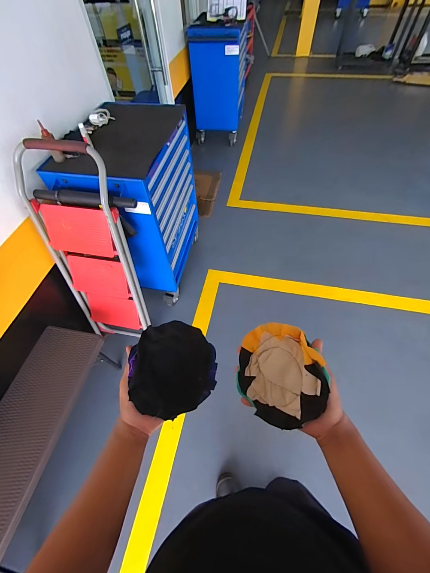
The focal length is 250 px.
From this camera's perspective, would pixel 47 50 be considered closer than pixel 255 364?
No

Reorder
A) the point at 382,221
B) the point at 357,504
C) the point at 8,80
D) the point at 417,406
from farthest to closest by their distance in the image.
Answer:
the point at 382,221 > the point at 417,406 > the point at 8,80 > the point at 357,504

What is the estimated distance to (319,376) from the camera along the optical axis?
372 millimetres

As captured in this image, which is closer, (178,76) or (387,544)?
(387,544)

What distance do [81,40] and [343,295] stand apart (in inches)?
75.55

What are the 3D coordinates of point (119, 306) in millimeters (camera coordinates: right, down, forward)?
(-544, 114, 1422)

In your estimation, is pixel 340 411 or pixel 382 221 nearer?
pixel 340 411

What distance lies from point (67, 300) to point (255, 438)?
44.30 inches

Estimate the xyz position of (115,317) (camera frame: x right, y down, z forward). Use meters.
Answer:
(-0.581, 0.179, 1.453)

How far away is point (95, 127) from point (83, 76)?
26.7 cm

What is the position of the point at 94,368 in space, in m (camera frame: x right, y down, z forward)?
(-0.632, 0.432, 1.311)

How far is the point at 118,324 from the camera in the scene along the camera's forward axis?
148.1cm

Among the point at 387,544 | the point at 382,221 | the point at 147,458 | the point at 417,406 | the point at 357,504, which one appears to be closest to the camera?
the point at 387,544

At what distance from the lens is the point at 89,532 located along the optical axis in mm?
315

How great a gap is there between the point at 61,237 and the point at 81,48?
0.879m

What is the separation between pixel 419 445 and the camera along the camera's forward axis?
130.2 centimetres

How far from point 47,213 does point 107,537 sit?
104.8 cm

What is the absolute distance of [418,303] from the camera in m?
1.520

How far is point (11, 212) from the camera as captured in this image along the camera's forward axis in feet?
3.178

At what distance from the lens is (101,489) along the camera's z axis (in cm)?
34.7

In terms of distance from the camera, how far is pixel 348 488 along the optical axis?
13.51 inches

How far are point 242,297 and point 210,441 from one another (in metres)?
0.885

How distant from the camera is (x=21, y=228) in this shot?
97.9cm
